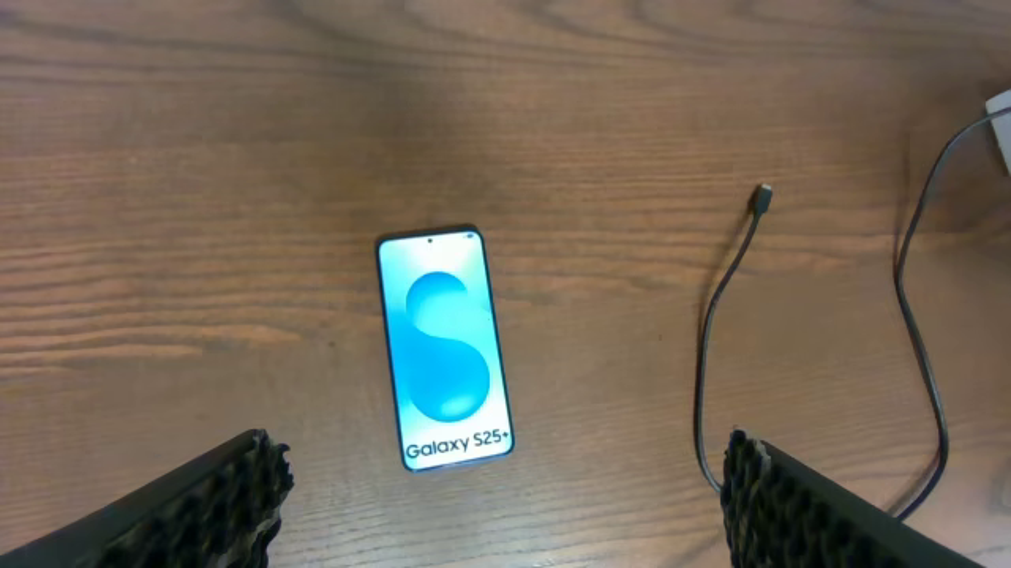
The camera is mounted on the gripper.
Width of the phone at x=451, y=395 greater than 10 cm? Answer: no
